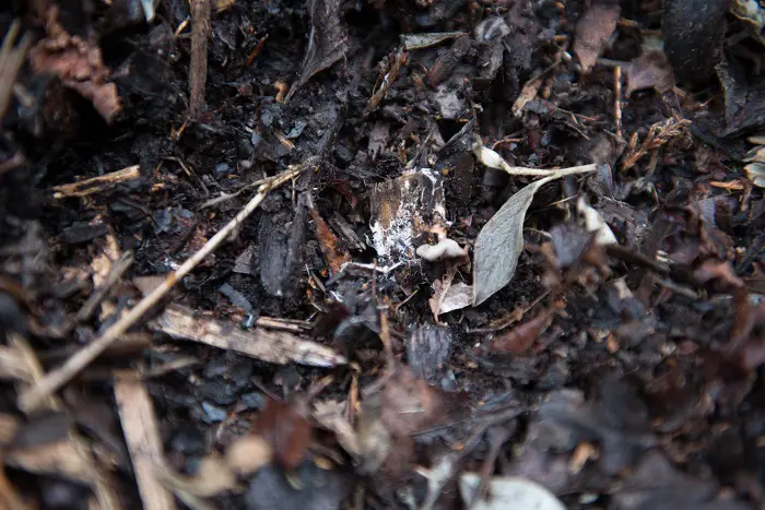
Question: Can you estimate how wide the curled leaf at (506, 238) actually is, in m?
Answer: 0.015 m

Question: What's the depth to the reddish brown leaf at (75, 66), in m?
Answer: 0.205 m

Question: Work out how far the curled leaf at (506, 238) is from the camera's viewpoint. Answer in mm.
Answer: 230 mm

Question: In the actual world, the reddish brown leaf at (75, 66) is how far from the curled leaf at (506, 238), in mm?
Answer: 143 mm

